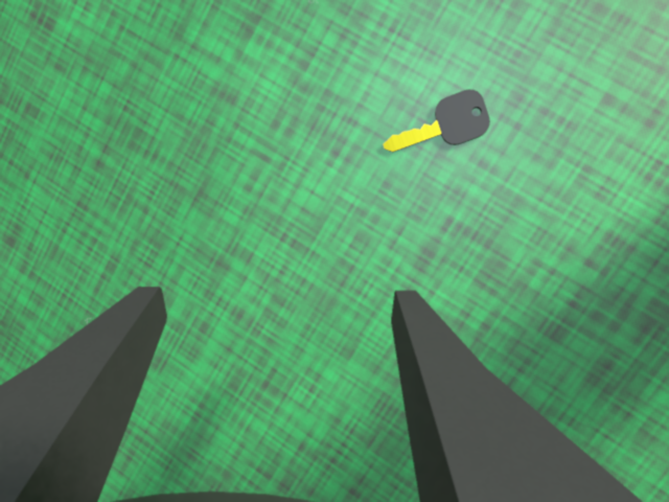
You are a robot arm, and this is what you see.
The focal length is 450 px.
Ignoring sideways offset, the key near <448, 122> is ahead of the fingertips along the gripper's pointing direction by 9.4 cm.
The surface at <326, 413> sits 11.3 cm from the gripper's fingertips.
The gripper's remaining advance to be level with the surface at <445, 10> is 11.9 cm.
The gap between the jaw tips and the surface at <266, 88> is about 12.6 cm.
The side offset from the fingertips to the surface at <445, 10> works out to 6.4 cm right.
